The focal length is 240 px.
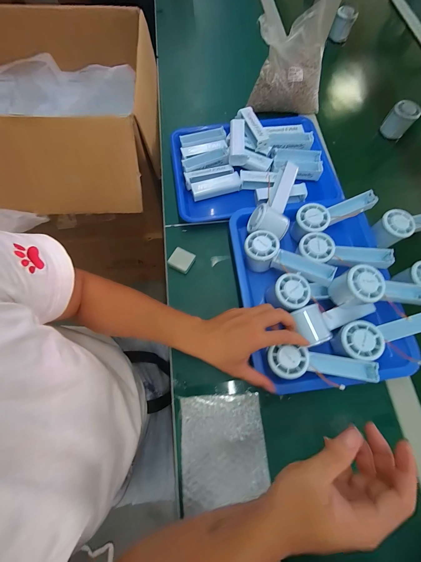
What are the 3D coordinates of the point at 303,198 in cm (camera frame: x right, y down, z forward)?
(19.1, -17.0, 48.5)

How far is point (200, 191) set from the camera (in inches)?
19.00

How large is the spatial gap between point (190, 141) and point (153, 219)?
301 mm

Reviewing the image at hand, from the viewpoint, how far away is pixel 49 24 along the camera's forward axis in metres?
0.559

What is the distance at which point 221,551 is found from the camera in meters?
0.229

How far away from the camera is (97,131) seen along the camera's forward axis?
1.581 feet

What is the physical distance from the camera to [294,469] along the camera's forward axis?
0.221 m

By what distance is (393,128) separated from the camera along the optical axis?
562 millimetres

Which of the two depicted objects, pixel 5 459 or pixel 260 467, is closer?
pixel 5 459

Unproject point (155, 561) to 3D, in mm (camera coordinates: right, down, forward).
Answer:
(-60, 305, 256)

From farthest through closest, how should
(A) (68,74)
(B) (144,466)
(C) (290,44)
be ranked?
(A) (68,74) > (C) (290,44) > (B) (144,466)

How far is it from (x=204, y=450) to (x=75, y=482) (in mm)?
173

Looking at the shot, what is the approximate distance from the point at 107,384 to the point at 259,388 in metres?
0.235

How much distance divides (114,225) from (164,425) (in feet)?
1.901

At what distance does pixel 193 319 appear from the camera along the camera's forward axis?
35.0 cm

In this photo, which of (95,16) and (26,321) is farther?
(95,16)

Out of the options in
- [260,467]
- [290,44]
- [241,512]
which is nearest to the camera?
[241,512]

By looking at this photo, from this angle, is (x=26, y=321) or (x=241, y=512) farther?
(x=241, y=512)

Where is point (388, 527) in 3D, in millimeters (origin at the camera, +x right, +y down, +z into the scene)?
(141, 194, 187)

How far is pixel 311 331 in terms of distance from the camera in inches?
14.18

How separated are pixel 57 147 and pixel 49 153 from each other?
2.5cm

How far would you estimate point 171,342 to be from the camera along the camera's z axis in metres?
0.346

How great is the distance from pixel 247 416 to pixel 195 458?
95 mm
